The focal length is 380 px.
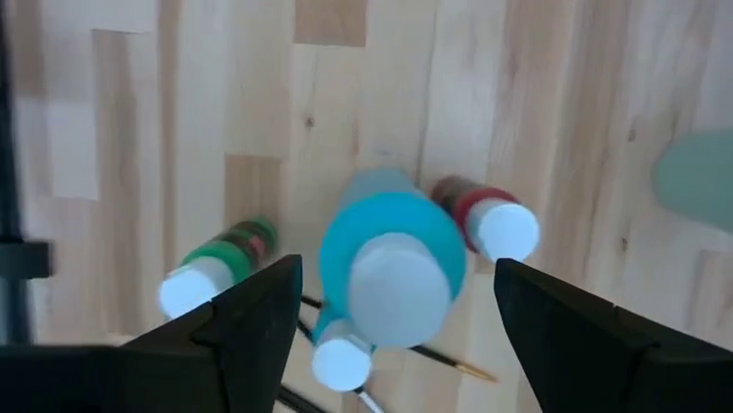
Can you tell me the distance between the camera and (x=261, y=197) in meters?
0.258

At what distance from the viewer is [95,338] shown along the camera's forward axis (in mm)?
275

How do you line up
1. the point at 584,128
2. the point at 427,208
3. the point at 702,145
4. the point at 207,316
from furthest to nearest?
the point at 584,128, the point at 702,145, the point at 427,208, the point at 207,316

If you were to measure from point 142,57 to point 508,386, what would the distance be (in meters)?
0.345

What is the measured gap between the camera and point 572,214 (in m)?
0.258

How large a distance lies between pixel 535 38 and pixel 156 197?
27.3 cm

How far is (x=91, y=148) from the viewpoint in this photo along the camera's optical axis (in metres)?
0.252

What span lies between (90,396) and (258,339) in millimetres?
41

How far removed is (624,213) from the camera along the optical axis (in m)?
0.257

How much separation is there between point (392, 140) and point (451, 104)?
0.147 ft

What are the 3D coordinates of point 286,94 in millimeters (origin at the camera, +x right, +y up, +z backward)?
(-53, 73, -246)

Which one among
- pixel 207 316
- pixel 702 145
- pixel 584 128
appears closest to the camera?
pixel 207 316

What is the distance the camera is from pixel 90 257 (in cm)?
26.5

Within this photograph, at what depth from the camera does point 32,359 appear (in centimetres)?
3.4

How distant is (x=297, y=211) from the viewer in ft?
0.850

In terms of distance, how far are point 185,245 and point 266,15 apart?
0.164m

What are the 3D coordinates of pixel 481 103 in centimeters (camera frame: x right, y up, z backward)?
(7.5, 6.7, -24.6)

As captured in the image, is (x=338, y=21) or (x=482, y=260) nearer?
(x=338, y=21)

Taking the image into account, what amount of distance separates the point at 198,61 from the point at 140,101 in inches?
1.86

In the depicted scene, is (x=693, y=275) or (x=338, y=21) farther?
(x=693, y=275)

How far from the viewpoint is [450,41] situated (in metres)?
0.240

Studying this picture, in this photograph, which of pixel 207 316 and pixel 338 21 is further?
pixel 338 21

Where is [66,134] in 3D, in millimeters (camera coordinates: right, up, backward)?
(-202, 48, -251)
